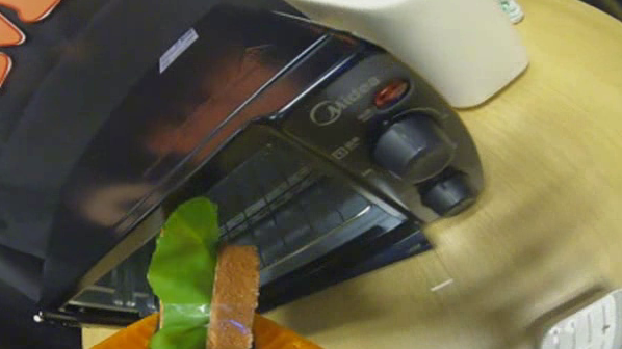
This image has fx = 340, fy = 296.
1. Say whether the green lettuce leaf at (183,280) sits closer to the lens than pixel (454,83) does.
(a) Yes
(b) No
a
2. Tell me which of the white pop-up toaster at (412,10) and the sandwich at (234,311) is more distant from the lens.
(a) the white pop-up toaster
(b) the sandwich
a
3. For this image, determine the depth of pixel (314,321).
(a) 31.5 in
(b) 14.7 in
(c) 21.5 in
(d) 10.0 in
d
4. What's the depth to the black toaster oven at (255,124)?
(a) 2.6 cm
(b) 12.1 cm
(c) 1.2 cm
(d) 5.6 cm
b
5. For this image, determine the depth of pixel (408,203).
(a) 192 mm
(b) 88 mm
a
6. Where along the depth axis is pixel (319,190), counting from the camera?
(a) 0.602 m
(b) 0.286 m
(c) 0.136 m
b
